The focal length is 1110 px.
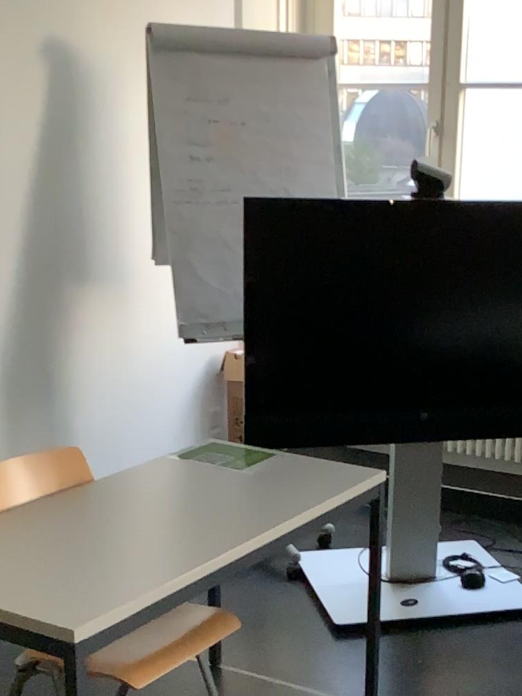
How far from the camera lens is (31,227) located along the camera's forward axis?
12.6 ft

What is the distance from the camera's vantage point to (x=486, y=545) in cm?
440

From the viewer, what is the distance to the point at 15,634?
2084mm

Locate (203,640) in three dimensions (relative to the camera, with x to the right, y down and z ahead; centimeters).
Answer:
(-13, 63, 237)

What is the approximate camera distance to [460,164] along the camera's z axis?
16.3 feet

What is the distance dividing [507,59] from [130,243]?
5.93ft

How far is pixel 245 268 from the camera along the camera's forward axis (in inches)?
151

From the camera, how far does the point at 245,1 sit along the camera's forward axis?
4937 millimetres

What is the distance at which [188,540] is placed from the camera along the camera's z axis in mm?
2456

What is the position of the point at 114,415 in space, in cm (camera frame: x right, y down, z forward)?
(-56, 26, 436)

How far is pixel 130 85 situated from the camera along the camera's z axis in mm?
4298

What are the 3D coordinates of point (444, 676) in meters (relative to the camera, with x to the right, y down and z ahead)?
(0.56, 1.02, 3.32)

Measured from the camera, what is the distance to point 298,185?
167 inches
